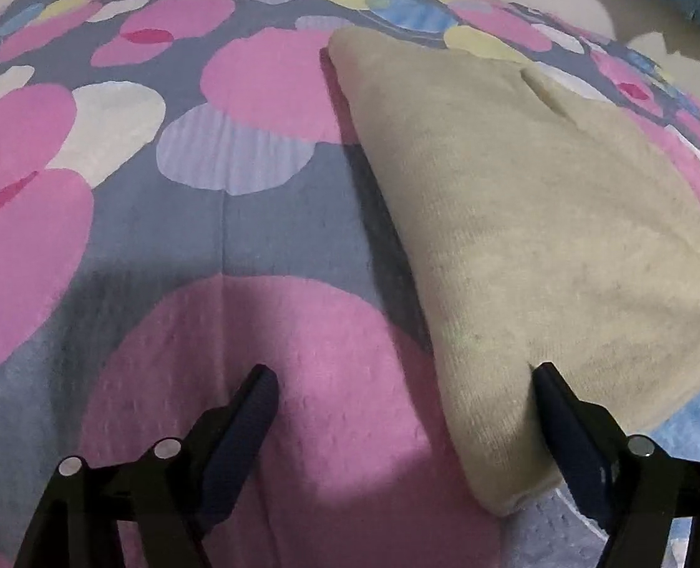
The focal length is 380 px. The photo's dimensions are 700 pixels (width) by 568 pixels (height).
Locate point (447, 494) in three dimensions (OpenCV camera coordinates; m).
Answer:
(0.026, 0.060, 0.093)

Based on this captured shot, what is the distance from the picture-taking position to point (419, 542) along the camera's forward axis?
0.279ft

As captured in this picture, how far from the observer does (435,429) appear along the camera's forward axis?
4.11 inches

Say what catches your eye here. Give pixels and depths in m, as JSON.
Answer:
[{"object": "cream knitted garment", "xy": [533, 225], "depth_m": 0.122}, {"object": "flowered bed cover", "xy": [108, 200], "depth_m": 0.142}]

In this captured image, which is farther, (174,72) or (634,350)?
(174,72)

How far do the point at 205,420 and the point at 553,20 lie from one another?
0.756 m

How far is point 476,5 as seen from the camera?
1.325 feet

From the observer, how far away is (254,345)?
0.114 meters

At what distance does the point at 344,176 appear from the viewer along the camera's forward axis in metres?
0.165

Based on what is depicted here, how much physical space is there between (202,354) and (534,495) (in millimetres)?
106

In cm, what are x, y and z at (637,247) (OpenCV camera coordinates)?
(12.4, -1.5, 13.1)

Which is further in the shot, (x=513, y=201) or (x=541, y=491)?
(x=513, y=201)

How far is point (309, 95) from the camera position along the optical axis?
20.4 centimetres

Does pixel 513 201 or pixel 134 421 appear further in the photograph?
pixel 513 201

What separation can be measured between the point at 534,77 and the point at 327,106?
0.160 m

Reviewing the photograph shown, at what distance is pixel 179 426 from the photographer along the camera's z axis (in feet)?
0.318

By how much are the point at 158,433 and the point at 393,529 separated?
0.071 m

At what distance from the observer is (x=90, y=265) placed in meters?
0.123
